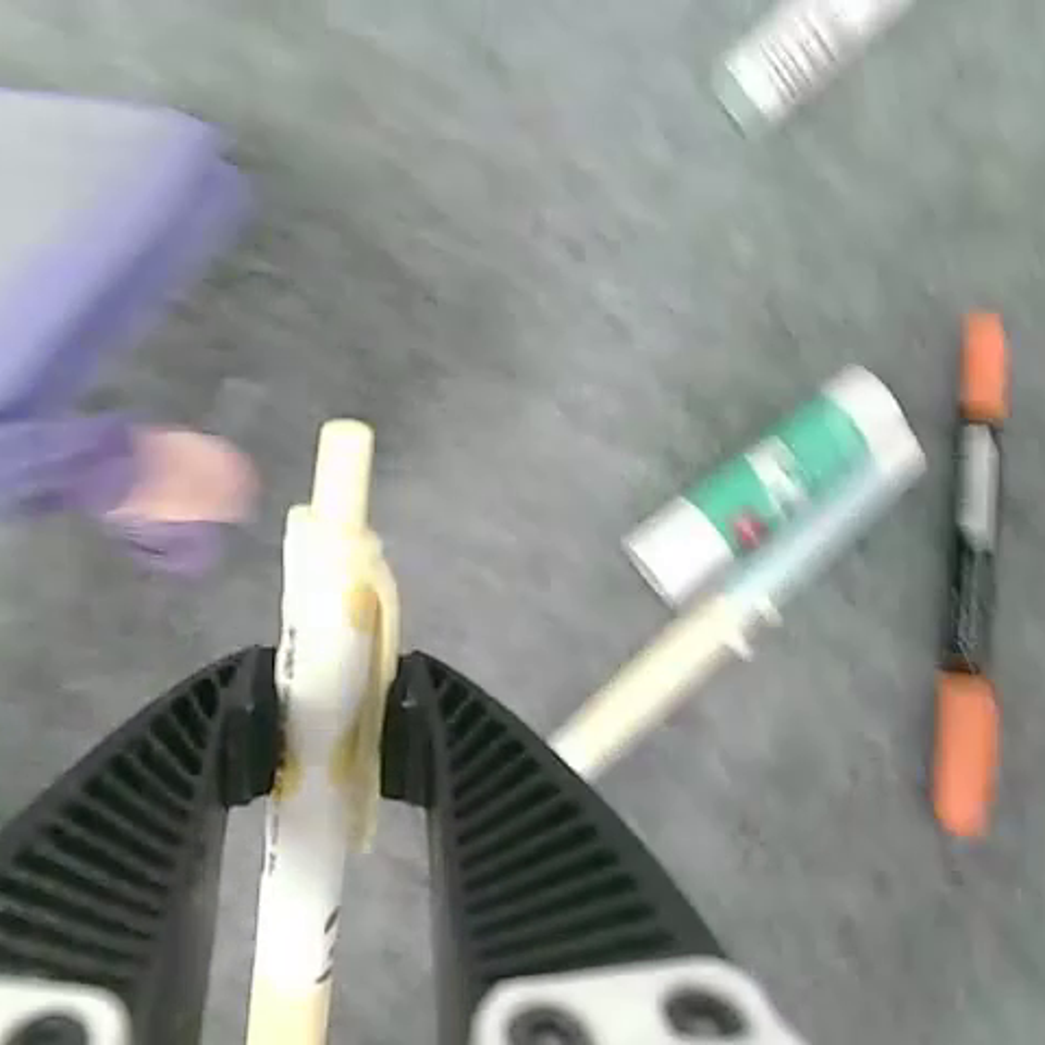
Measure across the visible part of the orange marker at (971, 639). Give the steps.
Actual span ≈ 14.8 cm
Edge pixels: (961, 837), (989, 315)
Span in the image = √((989 − 961)² + (837 − 315)²) = 523 px
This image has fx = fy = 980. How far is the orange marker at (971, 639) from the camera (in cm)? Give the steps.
Distance from the camera = focal length × actual span / span in the image = 980 × 14.8 / 523 = 27.7 cm
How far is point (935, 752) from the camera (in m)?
0.286
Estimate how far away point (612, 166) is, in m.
0.288
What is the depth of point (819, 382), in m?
0.287
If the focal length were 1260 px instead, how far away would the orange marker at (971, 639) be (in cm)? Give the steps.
Distance from the camera = focal length × actual span / span in the image = 1260 × 14.8 / 523 = 35.7 cm
